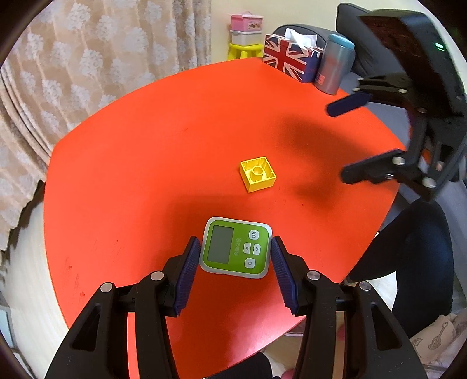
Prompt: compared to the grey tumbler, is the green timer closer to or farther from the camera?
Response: closer

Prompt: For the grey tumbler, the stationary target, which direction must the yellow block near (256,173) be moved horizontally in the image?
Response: right

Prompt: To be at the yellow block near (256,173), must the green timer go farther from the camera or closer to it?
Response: farther

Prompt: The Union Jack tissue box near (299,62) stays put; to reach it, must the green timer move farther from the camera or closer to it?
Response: farther

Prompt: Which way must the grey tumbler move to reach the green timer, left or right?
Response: left

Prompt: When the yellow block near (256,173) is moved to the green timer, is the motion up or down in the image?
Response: down

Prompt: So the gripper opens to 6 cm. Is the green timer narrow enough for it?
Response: yep

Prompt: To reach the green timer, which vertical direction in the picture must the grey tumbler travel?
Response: down

